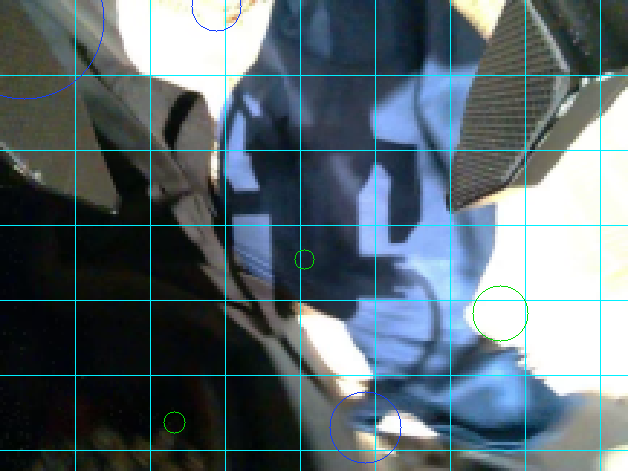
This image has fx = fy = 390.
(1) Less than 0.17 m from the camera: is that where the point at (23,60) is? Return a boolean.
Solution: true
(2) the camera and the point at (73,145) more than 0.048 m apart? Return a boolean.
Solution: true
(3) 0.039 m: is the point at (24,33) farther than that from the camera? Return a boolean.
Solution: true
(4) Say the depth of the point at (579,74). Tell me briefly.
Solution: Close to 0.057 m.
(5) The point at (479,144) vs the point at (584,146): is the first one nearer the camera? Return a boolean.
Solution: true
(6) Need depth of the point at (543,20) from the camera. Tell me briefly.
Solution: 0.065 m.
